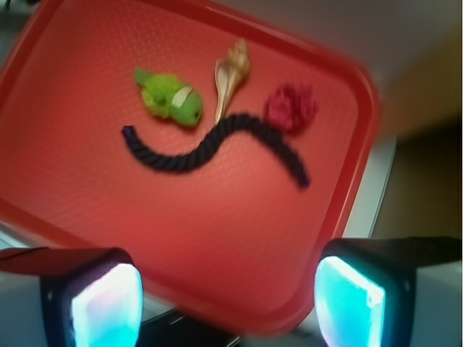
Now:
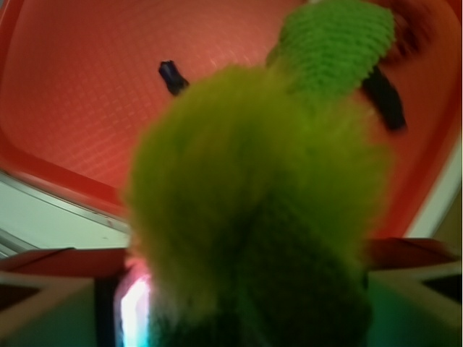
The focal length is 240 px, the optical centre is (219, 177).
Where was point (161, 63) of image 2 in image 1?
[124, 126]
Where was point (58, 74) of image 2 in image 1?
[42, 136]
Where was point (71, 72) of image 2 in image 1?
[53, 135]
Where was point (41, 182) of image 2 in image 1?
[12, 226]
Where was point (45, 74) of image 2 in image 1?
[31, 135]
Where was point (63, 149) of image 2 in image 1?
[36, 197]
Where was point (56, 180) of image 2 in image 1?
[25, 225]
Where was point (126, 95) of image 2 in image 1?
[95, 153]
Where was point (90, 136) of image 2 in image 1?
[61, 187]
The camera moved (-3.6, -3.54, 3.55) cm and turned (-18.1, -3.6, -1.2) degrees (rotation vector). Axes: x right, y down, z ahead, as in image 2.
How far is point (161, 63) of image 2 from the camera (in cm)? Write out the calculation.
In image 1: (124, 126)
Lens distortion: small
With the camera's turn undone = (124, 126) rotated by (18.1, 3.6, 1.2) degrees = (132, 38)
Disparity in x = 132 - 161 = -29 px
Pixels from centre = 132 - 219 = -87 px
Depth = (focal length × move right - pixels from centre × move ahead) / disparity = (240 × (-3.6) - (-87) × 3.55) / (-29) = (-864 - (-308.85)) / (-29) = -555.15 / (-29) = 19.1 cm
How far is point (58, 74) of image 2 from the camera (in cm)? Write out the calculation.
In image 1: (42, 136)
Lens distortion: too large to triangulate
Depth by eye ≈ 20.6 cm
